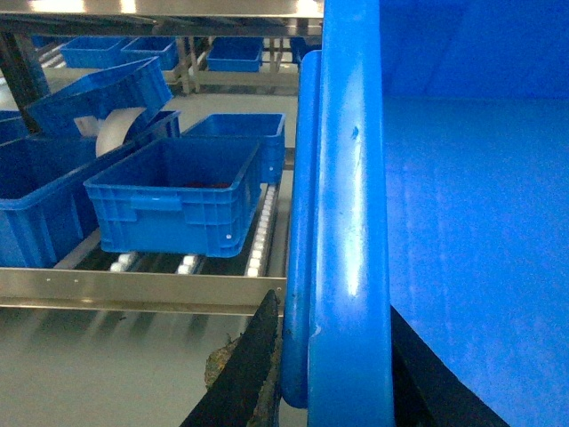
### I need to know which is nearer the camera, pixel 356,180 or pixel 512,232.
Pixel 356,180.

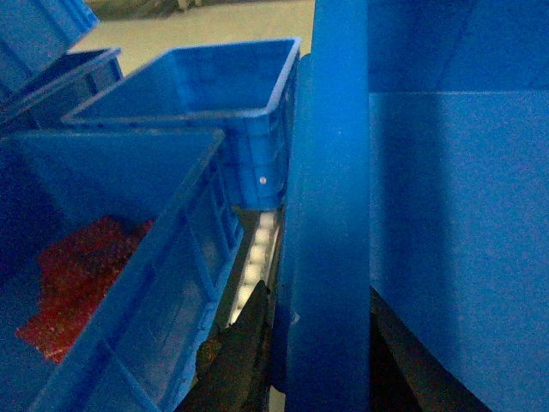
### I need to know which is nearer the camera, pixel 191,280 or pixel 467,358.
Pixel 467,358.

